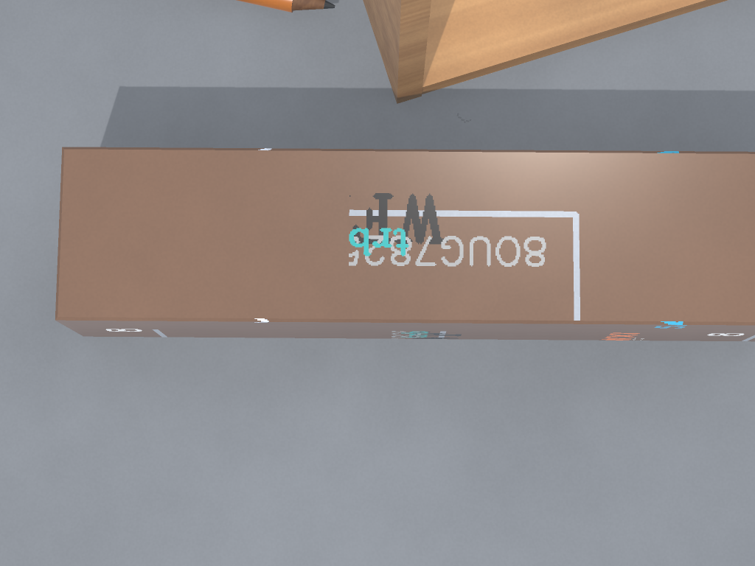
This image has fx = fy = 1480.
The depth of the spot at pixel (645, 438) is seventeen inches.
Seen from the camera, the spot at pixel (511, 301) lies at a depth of fifteen inches.
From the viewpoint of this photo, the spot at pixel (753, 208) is fifteen inches away.
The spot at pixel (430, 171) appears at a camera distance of sixteen inches.
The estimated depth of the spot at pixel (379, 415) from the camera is seventeen inches.
